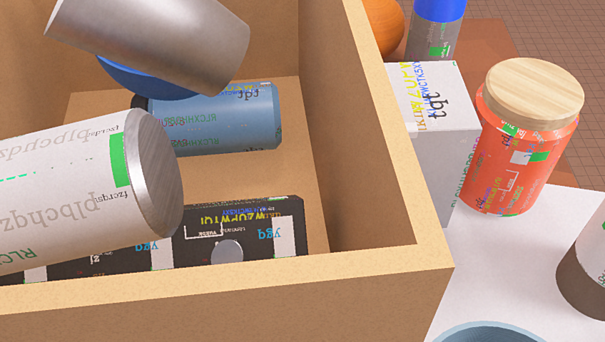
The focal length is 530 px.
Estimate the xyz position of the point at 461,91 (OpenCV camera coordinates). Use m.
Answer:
(0.115, -0.057, 0.383)

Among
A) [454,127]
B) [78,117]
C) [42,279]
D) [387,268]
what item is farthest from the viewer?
[78,117]

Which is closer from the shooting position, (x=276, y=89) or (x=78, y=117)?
(x=276, y=89)

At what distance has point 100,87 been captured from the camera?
0.556 metres

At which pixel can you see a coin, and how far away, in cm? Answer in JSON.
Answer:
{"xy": [227, 253], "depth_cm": 33.0}

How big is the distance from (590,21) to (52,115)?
7.252 ft

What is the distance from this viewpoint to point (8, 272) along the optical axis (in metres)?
0.259

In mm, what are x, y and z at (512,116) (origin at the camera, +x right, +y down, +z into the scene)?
(149, -39, 374)

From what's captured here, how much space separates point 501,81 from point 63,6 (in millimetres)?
297

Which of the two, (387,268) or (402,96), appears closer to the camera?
(387,268)

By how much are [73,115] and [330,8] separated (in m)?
0.332

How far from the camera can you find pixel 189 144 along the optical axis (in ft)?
1.509

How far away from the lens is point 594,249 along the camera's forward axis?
360mm

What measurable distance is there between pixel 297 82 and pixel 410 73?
19.3 cm

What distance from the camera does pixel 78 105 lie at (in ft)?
1.783

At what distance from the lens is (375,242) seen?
24.5 centimetres

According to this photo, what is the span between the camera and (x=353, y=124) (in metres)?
0.274

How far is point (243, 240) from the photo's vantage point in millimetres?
338
